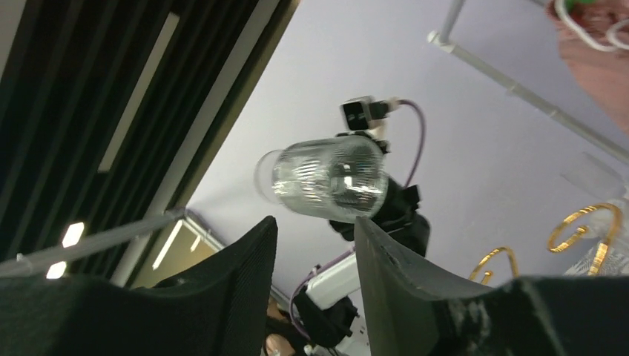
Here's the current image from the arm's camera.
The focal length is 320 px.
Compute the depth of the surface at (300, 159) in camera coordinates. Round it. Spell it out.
eleven inches
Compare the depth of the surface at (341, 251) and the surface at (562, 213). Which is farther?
the surface at (341, 251)
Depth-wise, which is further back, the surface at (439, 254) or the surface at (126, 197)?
the surface at (126, 197)
